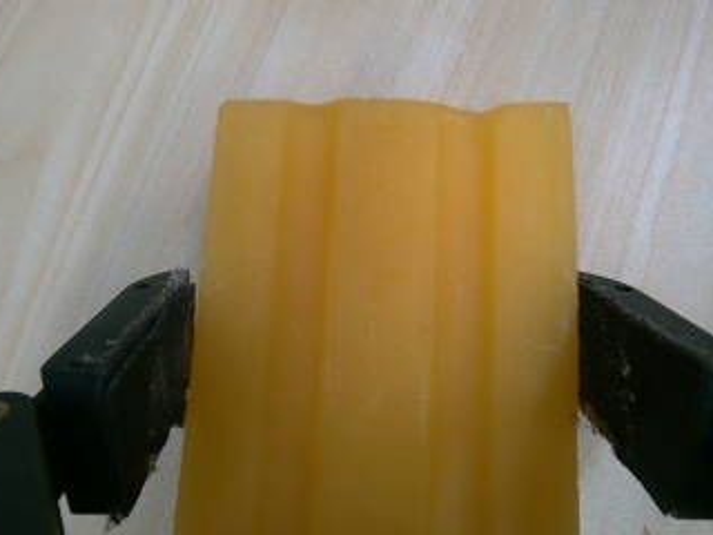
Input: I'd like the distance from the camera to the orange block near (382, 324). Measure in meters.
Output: Approximately 0.079m.
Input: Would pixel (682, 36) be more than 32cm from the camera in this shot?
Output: no
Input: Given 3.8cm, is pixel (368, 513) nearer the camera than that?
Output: no
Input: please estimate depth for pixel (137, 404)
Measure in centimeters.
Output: That's 6.9cm.
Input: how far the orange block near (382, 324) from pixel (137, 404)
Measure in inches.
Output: Just about 1.5in.
